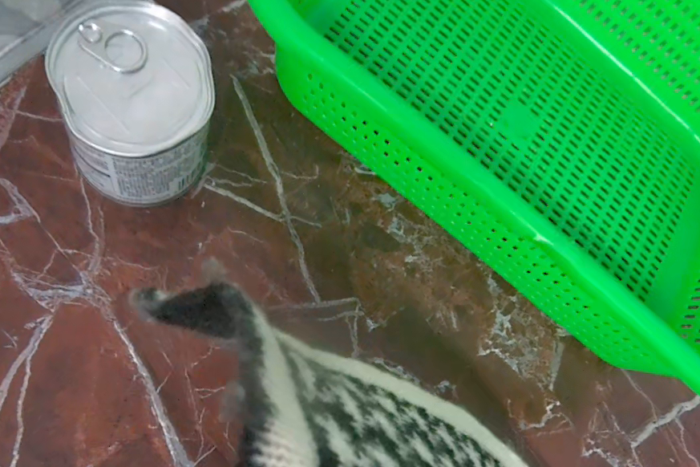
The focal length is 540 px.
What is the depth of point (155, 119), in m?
0.25
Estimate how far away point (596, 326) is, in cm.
31.1
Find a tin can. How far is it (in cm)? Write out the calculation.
Position in the image: (127, 61)
Edges: (65, 124), (212, 78)
Size in the image = √((212 - 65)² + (124 - 78)²) = 154 px
Physical size ≈ 7.0 cm
Distance from the camera = focal length × physical size / size in the image = 540 × 7.0 / 154 = 24.5 cm
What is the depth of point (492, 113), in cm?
36.9
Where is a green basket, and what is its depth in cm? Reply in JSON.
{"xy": [549, 41], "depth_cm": 39.9}
